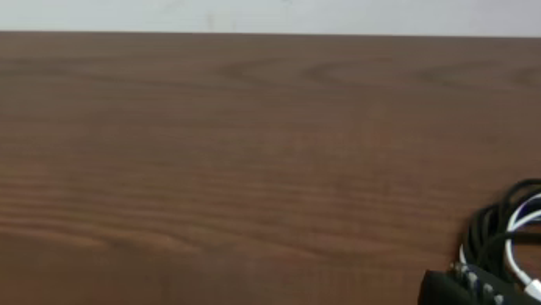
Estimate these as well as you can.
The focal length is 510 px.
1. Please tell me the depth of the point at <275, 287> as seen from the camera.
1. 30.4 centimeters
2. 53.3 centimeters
1. 30.4 centimeters
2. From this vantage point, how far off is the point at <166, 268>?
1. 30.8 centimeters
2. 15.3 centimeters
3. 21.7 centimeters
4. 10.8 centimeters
1. 30.8 centimeters
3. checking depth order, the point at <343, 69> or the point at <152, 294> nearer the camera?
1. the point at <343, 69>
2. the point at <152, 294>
2. the point at <152, 294>
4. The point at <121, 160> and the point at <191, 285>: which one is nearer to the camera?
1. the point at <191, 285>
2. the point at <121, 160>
1. the point at <191, 285>
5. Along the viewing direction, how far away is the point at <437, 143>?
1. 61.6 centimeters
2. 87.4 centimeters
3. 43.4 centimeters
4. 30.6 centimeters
3. 43.4 centimeters
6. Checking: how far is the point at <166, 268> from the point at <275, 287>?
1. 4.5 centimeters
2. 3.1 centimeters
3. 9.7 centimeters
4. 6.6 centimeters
4. 6.6 centimeters
